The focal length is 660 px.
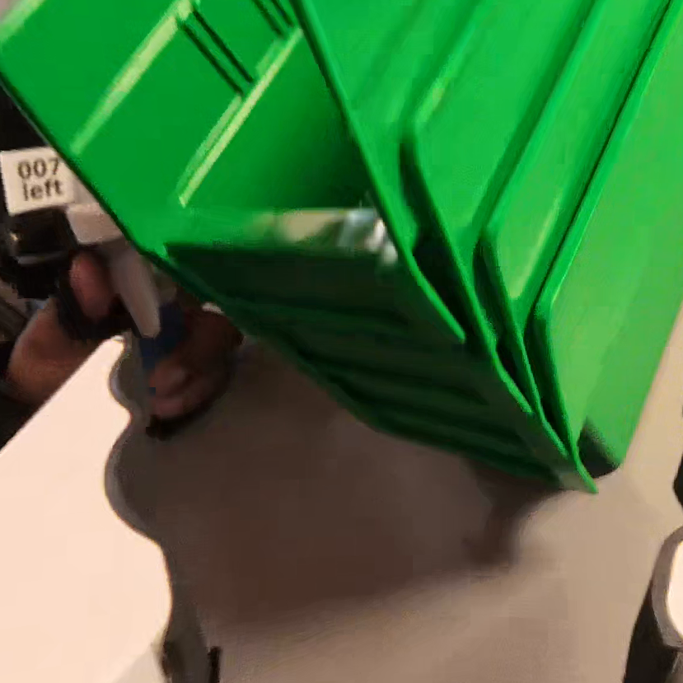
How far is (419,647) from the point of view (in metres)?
0.222

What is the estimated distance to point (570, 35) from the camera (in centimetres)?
14.0

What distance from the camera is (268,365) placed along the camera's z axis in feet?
1.197

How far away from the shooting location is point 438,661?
8.48 inches

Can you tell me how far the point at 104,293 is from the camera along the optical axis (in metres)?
0.299

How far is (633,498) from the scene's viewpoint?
20.5 centimetres

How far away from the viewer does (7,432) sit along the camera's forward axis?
367 millimetres
